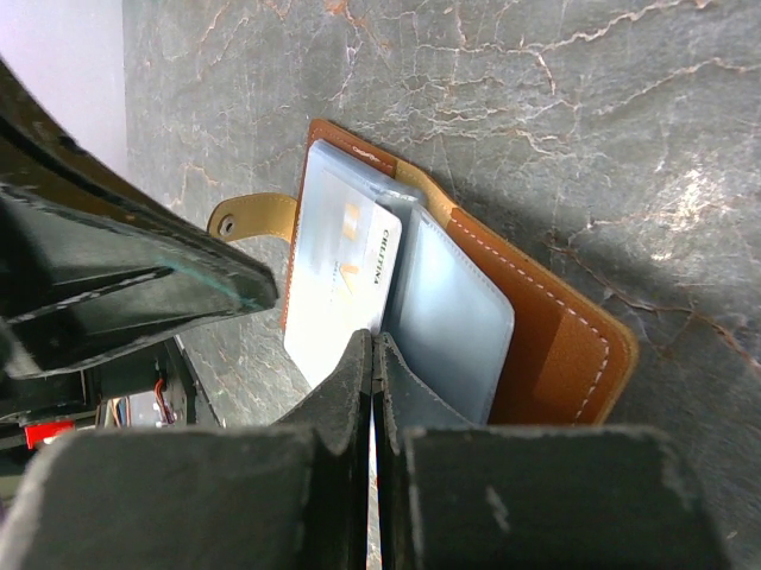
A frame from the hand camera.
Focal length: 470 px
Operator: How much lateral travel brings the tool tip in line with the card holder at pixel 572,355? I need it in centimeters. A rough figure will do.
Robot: right 4cm
